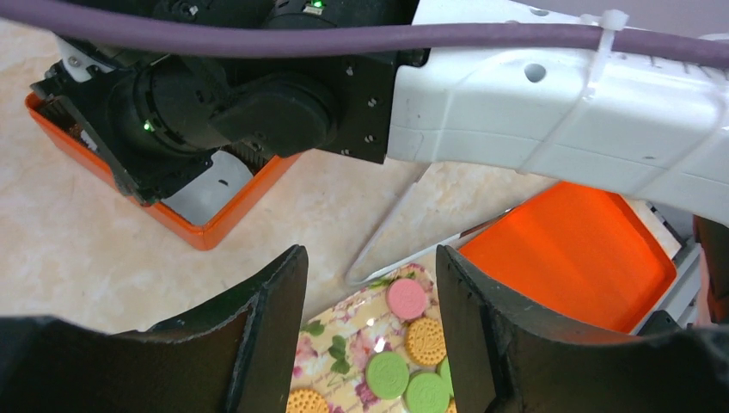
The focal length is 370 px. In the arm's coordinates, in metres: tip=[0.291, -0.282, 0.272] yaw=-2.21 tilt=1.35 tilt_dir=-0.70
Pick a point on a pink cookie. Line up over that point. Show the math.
Pink cookie: at (406, 294)
Spot straight below the gripper: (298, 338)
Gap right in the picture ≈ 0.112 m
Gap up in the picture ≈ 0.050 m
Picture right, in the arm's axes = (cos(yaw), sin(yaw)) = (cos(-2.21), sin(-2.21)) = (-0.597, -0.803)
Picture up, in the arm's axes = (-sin(yaw), cos(yaw)) = (0.803, -0.597)
Move = gap right × picture right + gap up × picture up = 0.112 × (-0.597, -0.803) + 0.050 × (0.803, -0.597) = (-0.027, -0.120) m
New position = tip + move = (0.291, -0.282) + (-0.027, -0.120) = (0.264, -0.402) m
Distance to move = √((-0.027)² + (-0.120)²) = 0.123 m
Lined up before moving (within 0.02 m)? 0.123 ≥ 0.02, so no
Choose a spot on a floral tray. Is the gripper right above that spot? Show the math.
Floral tray: at (355, 330)
Spot straight below the gripper: (298, 338)
Gap right in the picture ≈ 0.057 m
Gap up in the picture ≈ 0.010 m
Picture right, in the arm's axes = (cos(yaw), sin(yaw)) = (cos(-2.21), sin(-2.21)) = (-0.597, -0.803)
Picture up, in the arm's axes = (-sin(yaw), cos(yaw)) = (0.803, -0.597)
Move = gap right × picture right + gap up × picture up = 0.057 × (-0.597, -0.803) + 0.010 × (0.803, -0.597) = (-0.026, -0.052) m
New position = tip + move = (0.291, -0.282) + (-0.026, -0.052) = (0.265, -0.334) m
Distance to move = √((-0.026)² + (-0.052)²) = 0.058 m
Lined up (within 0.02 m)? 0.058 ≥ 0.02, so no
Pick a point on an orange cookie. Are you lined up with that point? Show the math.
Orange cookie: at (424, 337)
Spot straight below the gripper: (298, 338)
Gap right in the picture ≈ 0.131 m
Gap up in the picture ≈ 0.005 m
Picture right, in the arm's axes = (cos(yaw), sin(yaw)) = (cos(-2.21), sin(-2.21)) = (-0.597, -0.803)
Picture up, in the arm's axes = (-sin(yaw), cos(yaw)) = (0.803, -0.597)
Move = gap right × picture right + gap up × picture up = 0.131 × (-0.597, -0.803) + 0.005 × (0.803, -0.597) = (-0.074, -0.108) m
New position = tip + move = (0.291, -0.282) + (-0.074, -0.108) = (0.217, -0.390) m
Distance to move = √((-0.074)² + (-0.108)²) = 0.131 m
Lined up (within 0.02 m)? 0.131 ≥ 0.02, so no
